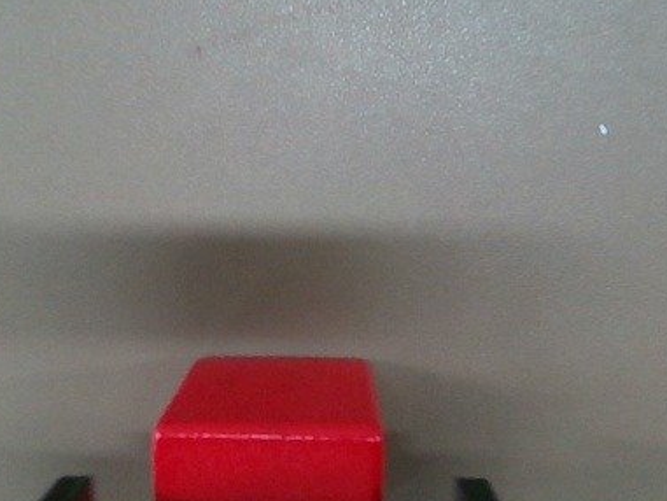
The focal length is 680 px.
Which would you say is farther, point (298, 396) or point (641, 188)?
point (641, 188)

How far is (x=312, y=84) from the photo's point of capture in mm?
174

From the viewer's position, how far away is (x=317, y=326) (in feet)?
0.603

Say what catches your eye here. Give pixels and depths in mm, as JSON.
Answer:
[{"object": "red cube", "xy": [268, 465], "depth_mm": 139}]

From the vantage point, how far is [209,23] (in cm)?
17.1

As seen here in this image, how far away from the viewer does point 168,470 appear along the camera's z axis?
5.48 inches

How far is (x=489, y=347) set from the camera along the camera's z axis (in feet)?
0.607

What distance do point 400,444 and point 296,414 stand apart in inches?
2.09

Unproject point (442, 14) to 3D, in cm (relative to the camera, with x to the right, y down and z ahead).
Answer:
(2.7, -6.0, 17.1)

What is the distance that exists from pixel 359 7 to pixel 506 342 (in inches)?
3.78

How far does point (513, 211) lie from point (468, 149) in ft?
0.066

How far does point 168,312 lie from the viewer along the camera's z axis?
182mm

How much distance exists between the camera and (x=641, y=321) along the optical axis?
0.185 m

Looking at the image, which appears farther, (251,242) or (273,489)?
(251,242)

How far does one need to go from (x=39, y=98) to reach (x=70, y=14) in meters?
0.023

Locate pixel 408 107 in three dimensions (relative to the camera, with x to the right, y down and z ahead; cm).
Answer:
(1.9, -3.7, 17.5)

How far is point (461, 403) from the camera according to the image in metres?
0.187
